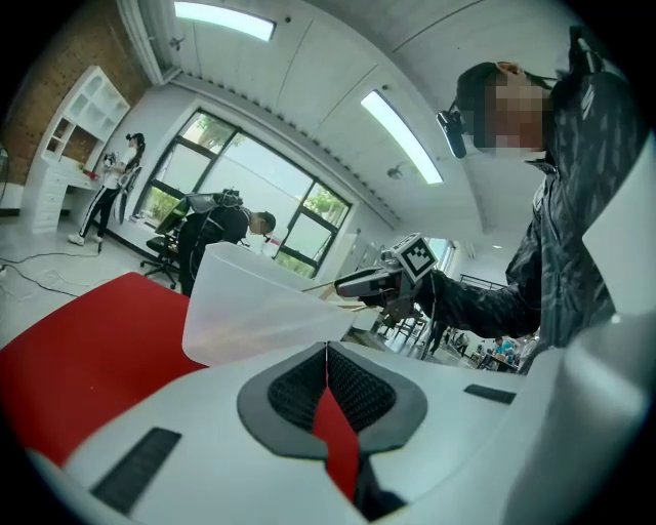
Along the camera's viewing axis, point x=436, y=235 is 9 ft out.
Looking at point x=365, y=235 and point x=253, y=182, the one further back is point x=365, y=235.
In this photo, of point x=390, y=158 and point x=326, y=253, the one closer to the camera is point x=390, y=158.
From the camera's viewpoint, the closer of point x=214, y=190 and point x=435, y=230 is point x=214, y=190.
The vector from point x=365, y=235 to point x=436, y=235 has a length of 5 ft.
